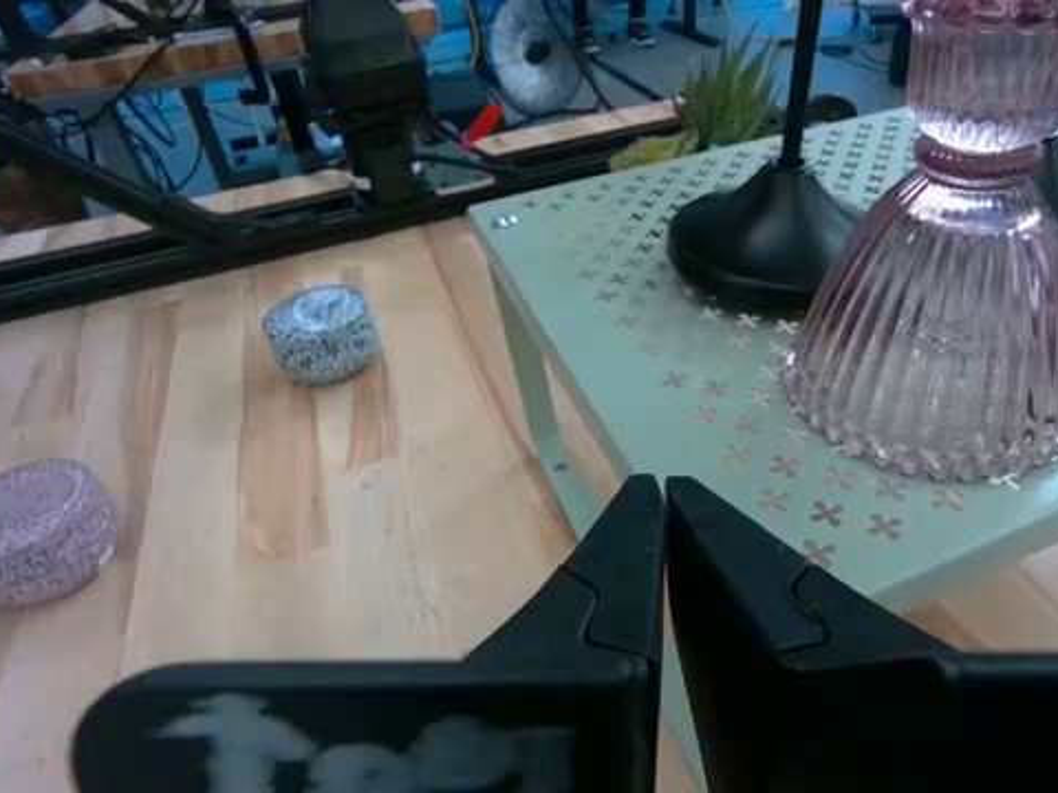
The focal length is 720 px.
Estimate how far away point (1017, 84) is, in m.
0.13
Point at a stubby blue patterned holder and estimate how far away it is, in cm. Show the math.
Location: (318, 327)
Opposite edges: (276, 355), (370, 315)
Size in the image = √((370 - 276)² + (355 - 315)²) = 102 px
Physical size ≈ 5.8 cm
Distance from the camera = focal length · physical size / size in the image = 720 · 5.8 / 102 = 40.9 cm
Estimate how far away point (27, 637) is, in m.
0.30
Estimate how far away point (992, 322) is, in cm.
14.2
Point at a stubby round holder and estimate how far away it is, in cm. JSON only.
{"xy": [25, 538], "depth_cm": 29.8}
